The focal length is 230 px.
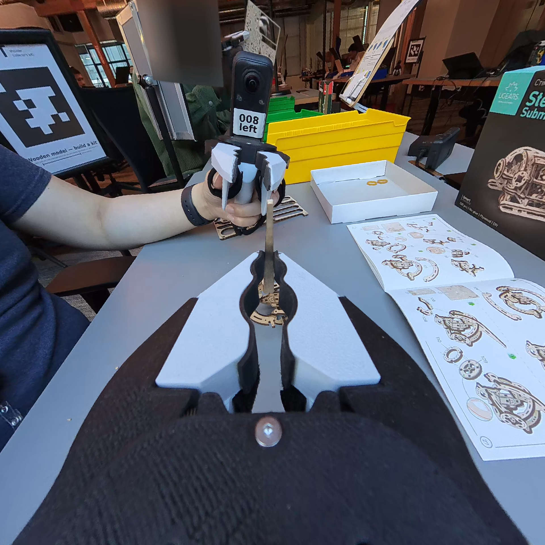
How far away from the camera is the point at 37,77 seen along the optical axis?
0.577 m

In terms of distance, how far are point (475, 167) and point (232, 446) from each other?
0.460 m

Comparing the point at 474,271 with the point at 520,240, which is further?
the point at 520,240

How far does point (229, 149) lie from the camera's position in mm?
230

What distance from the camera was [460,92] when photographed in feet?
6.119

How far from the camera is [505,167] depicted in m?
0.292

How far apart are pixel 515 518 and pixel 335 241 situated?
0.288 metres

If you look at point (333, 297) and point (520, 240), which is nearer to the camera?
point (333, 297)

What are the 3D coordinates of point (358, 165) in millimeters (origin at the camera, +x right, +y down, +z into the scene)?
(187, -232, 498)

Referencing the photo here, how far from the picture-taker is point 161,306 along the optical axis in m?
0.283

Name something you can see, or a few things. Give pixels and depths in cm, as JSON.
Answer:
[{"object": "cut-out wooden sheet", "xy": [290, 209], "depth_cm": 44.2}, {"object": "yellow bin", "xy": [336, 141], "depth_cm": 48.4}, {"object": "thin flat wooden stick", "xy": [269, 230], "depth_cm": 12.7}, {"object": "grey table", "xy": [176, 280], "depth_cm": 31.9}, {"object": "open instruction booklet", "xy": [457, 309], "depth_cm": 21.9}, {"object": "white box tray", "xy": [374, 203], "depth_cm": 36.4}]

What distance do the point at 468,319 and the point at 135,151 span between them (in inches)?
56.23

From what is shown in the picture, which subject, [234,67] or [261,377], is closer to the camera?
[261,377]

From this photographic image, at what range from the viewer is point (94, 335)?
0.261 metres

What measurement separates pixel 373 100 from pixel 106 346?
17.505 feet

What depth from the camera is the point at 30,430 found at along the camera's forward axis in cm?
19.0

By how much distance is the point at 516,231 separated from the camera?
29.2 centimetres

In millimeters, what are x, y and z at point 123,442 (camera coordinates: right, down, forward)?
(-34, 39, 52)
